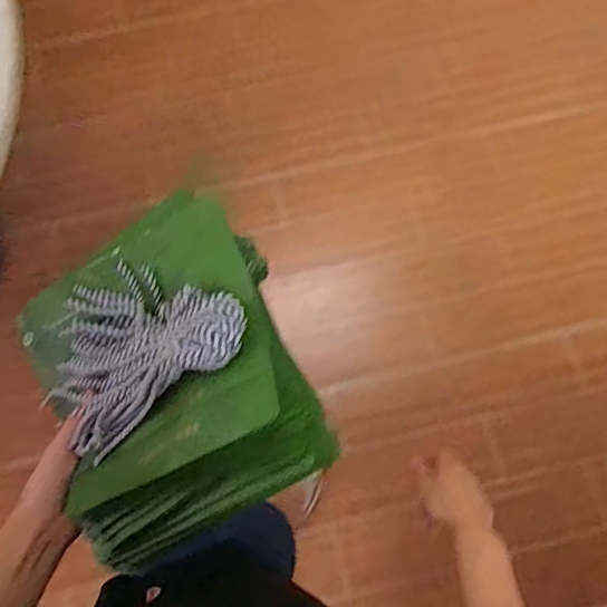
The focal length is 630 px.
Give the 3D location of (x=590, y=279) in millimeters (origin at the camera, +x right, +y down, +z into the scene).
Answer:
(721, -60, 1590)

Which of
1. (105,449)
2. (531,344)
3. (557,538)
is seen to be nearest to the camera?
(105,449)

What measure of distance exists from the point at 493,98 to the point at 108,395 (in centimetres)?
163.2

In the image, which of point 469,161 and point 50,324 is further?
point 469,161

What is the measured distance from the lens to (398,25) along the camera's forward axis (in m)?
1.845

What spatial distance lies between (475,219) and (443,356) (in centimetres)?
38.8

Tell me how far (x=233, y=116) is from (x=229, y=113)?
0.58 inches

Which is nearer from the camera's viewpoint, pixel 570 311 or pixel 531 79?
pixel 570 311

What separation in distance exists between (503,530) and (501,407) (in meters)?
0.273

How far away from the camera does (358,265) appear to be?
1588mm

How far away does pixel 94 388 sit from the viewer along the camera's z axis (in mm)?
488

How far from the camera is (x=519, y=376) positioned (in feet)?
4.951

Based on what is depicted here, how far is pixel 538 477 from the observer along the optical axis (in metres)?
1.442

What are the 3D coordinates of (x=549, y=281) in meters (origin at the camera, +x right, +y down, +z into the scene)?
(0.619, -0.055, 1.596)

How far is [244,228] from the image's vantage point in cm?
158.5

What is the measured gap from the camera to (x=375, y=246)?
5.295ft

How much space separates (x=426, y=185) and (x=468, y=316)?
0.382 metres

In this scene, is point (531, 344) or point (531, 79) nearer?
point (531, 344)

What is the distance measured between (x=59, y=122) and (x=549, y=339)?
130.9 cm

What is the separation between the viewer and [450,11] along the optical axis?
188.4 cm

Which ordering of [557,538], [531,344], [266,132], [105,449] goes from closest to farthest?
[105,449], [557,538], [531,344], [266,132]

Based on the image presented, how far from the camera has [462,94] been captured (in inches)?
70.92

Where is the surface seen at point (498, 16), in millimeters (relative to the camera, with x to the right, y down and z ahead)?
(580, -856, 1890)
